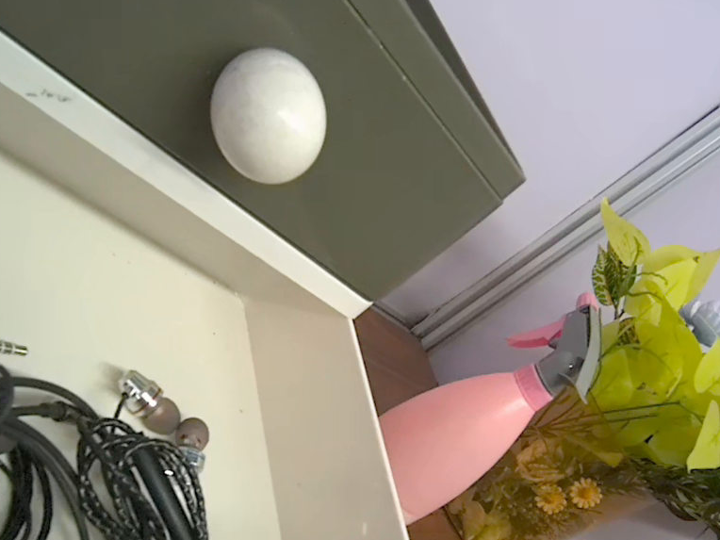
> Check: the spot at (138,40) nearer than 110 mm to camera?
No.
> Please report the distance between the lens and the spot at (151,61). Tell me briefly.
Maybe 169 mm.
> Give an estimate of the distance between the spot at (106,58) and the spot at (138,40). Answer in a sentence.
They're about 9 mm apart.
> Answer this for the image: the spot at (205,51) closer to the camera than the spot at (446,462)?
Yes.
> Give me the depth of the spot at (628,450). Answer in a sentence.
It's roughly 513 mm from the lens.
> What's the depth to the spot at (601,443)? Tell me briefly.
Around 519 mm.
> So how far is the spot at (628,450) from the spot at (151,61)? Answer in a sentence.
It comes to 479 mm.
